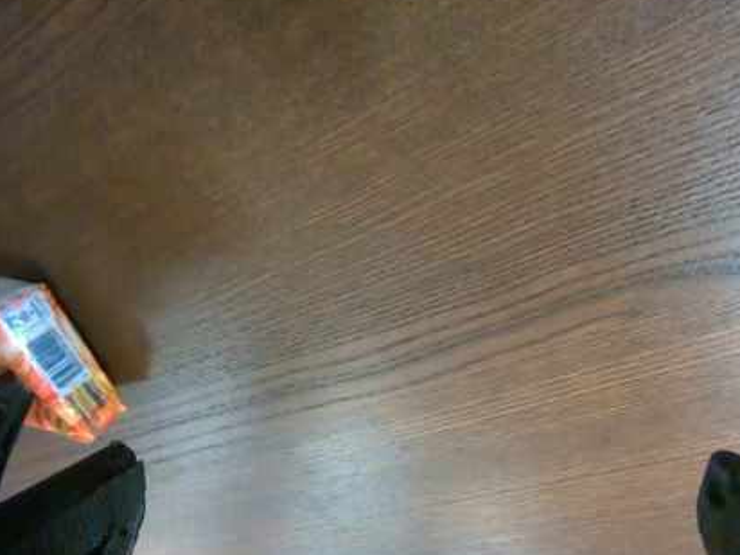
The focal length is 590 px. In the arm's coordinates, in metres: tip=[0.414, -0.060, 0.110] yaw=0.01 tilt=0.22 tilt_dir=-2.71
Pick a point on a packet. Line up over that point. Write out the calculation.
Packet: pixel (6, 320)
Going straight down, the gripper lands at: (490, 201)
Gap right in the image ≈ -0.197 m
Gap up in the image ≈ -0.064 m
Image right, in the arm's axes = (cos(yaw), sin(yaw)) = (cos(0.01), sin(0.01)) = (1.000, 0.010)
Image up, in the arm's axes = (-sin(yaw), cos(yaw)) = (-0.010, 1.000)
Move = gap right · image right + gap up · image up = -0.197 · (1.000, 0.010) + (-0.064) · (-0.010, 1.000) = (-0.196, -0.066) m
Target = tip + move = (0.414, -0.060) + (-0.196, -0.066) = (0.218, -0.126) m
Distance to move = √((-0.196)² + (-0.066)²) = 0.207 m
Lined up to begin with (within 0.02 m)? 0.207 ≥ 0.02, so no
